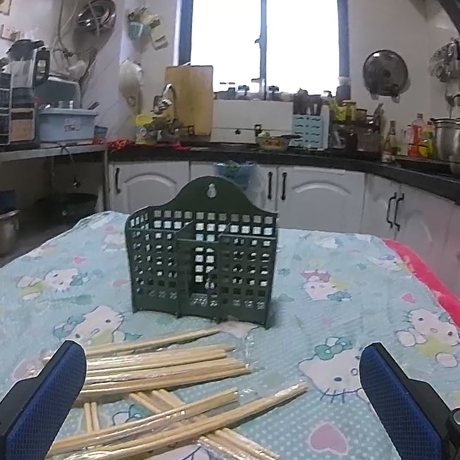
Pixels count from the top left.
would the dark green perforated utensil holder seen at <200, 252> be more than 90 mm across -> yes
